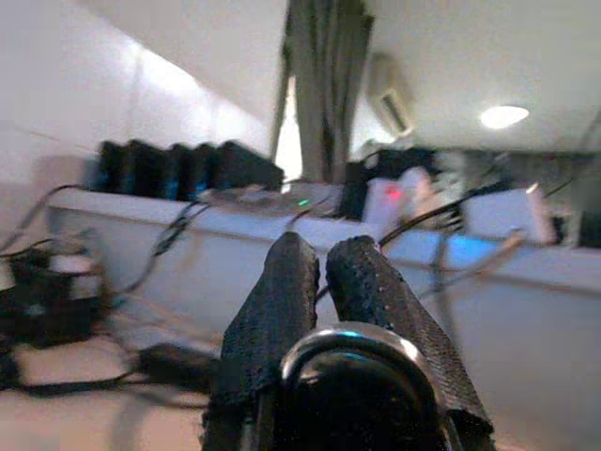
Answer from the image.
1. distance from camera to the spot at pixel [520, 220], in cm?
34.1 cm.
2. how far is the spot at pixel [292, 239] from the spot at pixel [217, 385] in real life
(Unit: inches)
1.6 in.
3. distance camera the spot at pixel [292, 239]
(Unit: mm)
96 mm.
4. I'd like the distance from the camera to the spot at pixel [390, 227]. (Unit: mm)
413 mm.
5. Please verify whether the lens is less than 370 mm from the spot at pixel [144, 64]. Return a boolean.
False
